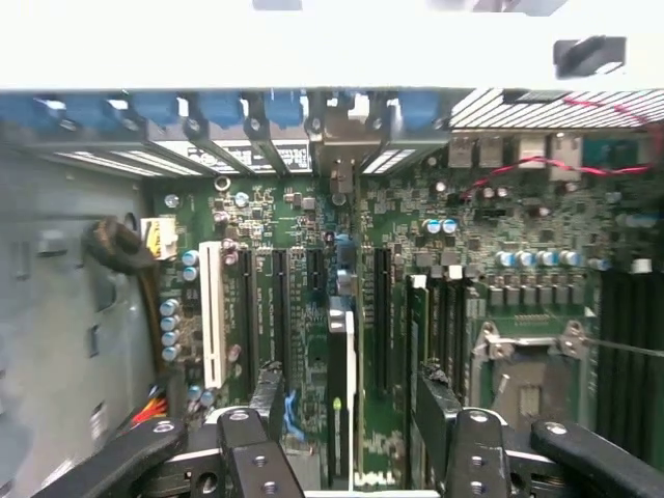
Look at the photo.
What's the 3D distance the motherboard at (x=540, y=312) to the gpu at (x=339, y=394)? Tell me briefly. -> 15.0 centimetres or so.
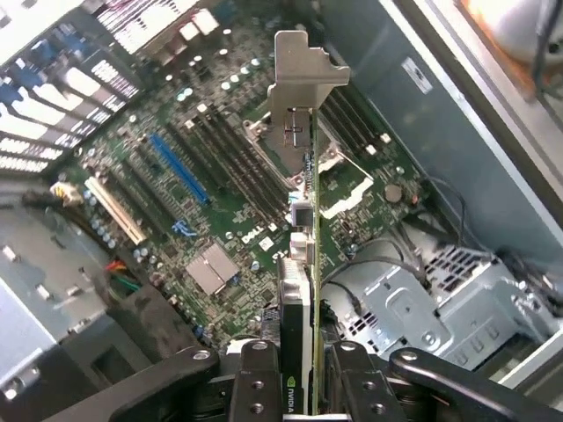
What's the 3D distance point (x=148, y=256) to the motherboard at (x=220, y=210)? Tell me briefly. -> 9.5 centimetres or so.
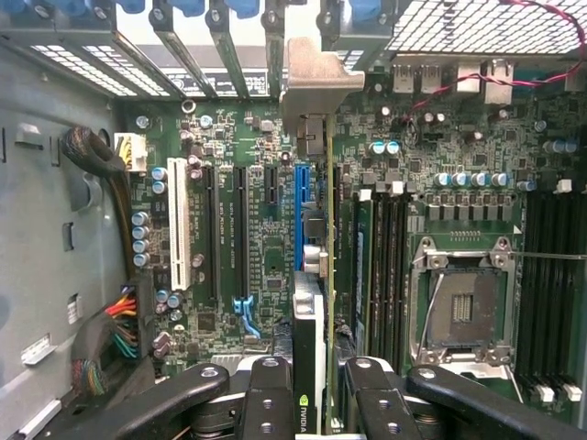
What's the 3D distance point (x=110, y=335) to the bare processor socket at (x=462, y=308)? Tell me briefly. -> 23.2 centimetres or so.
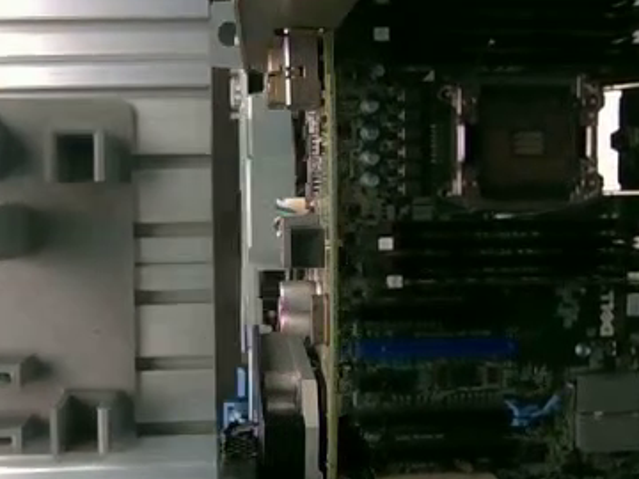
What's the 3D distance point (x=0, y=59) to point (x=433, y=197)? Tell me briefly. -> 26.2 centimetres or so.
